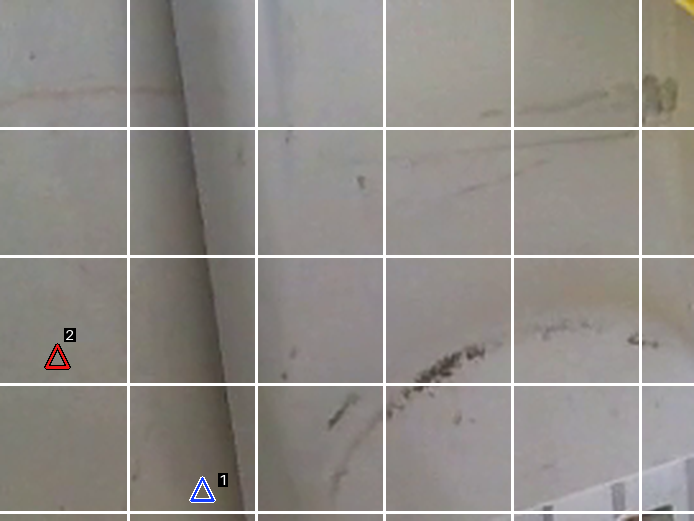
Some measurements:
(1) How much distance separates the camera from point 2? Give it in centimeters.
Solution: 9.9 centimetres
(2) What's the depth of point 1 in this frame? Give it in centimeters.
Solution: 10.7 centimetres
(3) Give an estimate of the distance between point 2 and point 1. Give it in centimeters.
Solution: 2.1 centimetres
